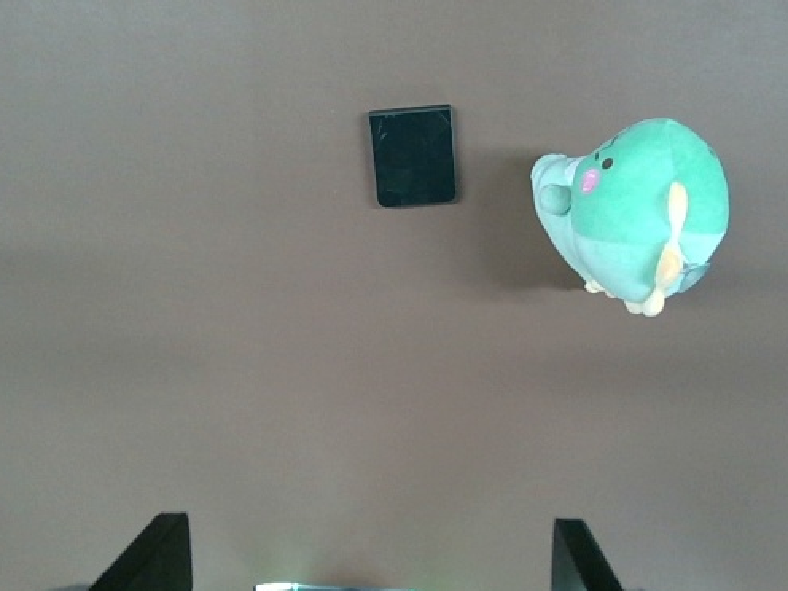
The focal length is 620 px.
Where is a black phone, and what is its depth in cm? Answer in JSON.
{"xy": [411, 137], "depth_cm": 54.6}
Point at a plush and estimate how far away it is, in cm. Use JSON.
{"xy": [634, 211], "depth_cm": 38.6}
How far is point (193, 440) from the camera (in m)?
0.64
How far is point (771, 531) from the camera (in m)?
0.68
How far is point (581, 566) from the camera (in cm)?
12.3
